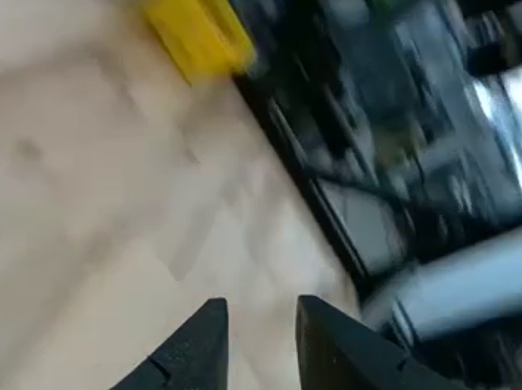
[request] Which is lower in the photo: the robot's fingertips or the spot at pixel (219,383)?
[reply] The spot at pixel (219,383).
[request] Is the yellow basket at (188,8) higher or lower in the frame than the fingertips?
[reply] Higher.
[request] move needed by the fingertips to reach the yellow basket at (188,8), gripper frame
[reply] 4.4 cm left, 10.6 cm up, 43.4 cm forward.
